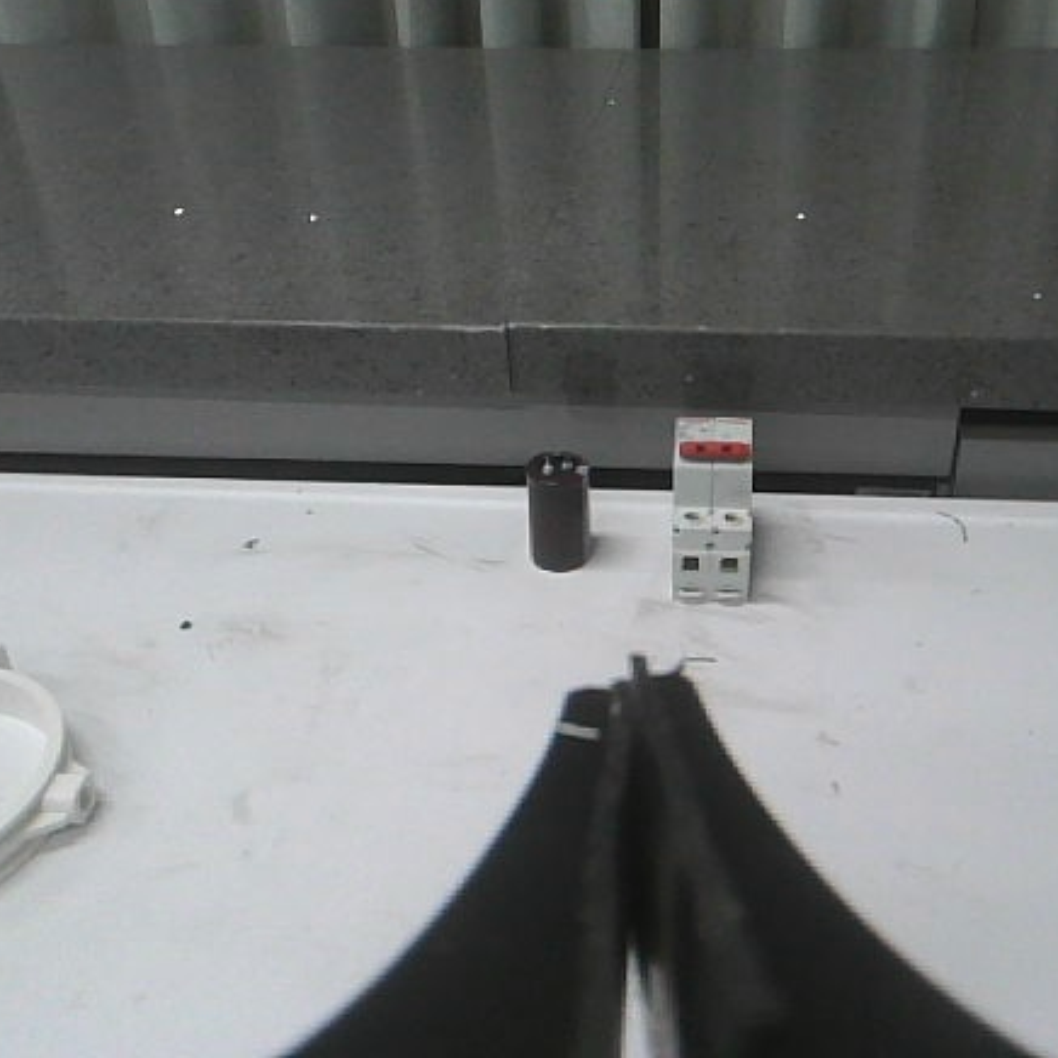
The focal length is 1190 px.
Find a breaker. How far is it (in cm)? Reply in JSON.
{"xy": [714, 462], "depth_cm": 52.7}
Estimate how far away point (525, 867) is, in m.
0.081
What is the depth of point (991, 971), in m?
0.384
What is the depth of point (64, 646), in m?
0.532
